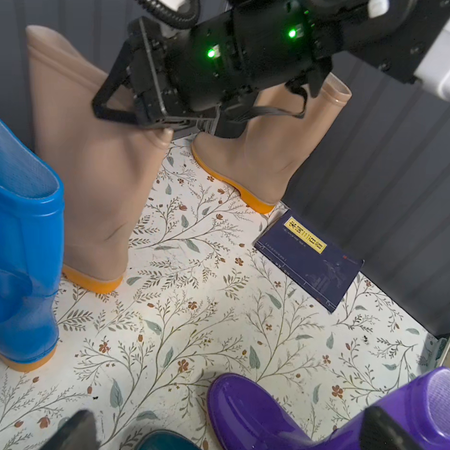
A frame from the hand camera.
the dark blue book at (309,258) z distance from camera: 62.6 cm
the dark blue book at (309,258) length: 19.0 cm
